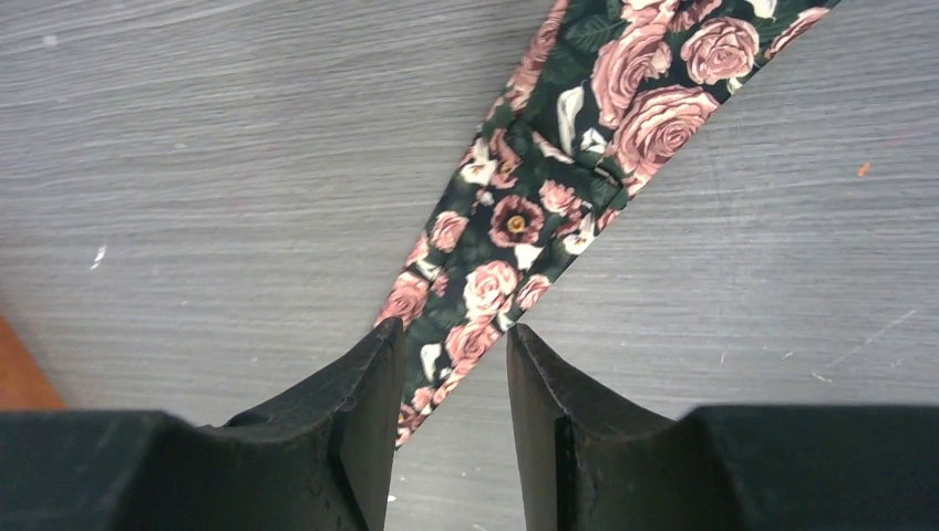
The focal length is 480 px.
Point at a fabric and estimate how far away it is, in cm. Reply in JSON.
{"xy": [633, 65], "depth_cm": 16.2}
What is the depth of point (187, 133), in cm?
23.4
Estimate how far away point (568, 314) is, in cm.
22.6
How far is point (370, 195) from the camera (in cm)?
22.4
